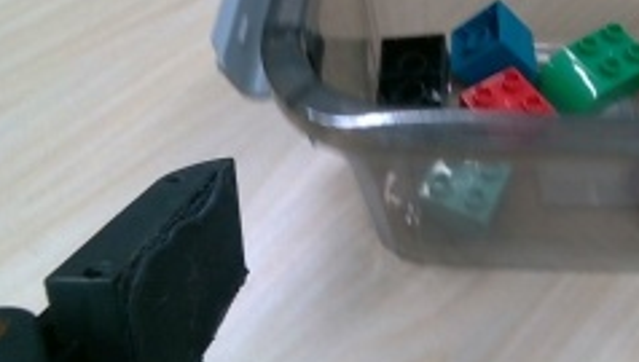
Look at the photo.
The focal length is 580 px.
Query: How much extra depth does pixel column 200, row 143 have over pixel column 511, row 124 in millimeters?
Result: 173 mm
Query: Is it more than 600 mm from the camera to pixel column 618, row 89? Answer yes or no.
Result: no
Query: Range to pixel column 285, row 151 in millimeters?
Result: 294 mm
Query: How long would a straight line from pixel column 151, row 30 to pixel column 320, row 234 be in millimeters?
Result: 166 mm
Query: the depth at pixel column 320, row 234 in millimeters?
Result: 269 mm
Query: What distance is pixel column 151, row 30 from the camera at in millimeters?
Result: 348 mm
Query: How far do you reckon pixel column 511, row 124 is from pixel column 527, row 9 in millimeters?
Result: 217 mm
